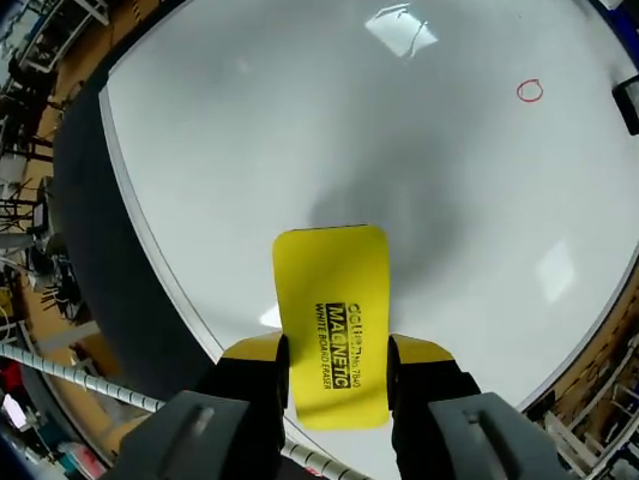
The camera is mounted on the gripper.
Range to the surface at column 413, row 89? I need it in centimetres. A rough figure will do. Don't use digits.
Fifteen centimetres.
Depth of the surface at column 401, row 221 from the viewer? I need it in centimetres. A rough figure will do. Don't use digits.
Sixteen centimetres.
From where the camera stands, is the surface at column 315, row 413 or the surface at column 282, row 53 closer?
The surface at column 315, row 413.
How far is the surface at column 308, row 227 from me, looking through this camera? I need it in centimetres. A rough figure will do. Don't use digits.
Sixteen centimetres.
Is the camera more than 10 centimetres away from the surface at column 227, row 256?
Yep.
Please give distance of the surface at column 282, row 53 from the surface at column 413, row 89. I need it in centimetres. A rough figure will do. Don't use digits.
Eleven centimetres.
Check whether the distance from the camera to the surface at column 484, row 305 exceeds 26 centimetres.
Nope.
